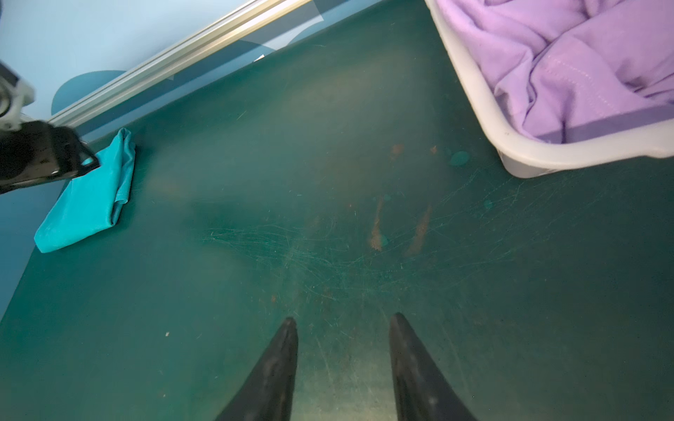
Does the spot at pixel (368, 74) sit beyond the 90 centimetres mark from the camera? True or false?
Answer:
false
From this vantage point, how far off is the spot at pixel (382, 97) in cm?
Answer:
approximately 32.4 centimetres
The spot at pixel (559, 240): more than 9 centimetres from the lens or not? True or false?
Answer:
true
Tell me the distance between the camera and the spot at pixel (82, 91). I need it in cm.
Answer:
approximately 53.4 centimetres
Range to the spot at pixel (500, 255) in cm?
Answer:
approximately 21.0 centimetres
Estimate the camera's range to the spot at pixel (460, 156). I need it in cm.
Answer:
approximately 25.5 centimetres
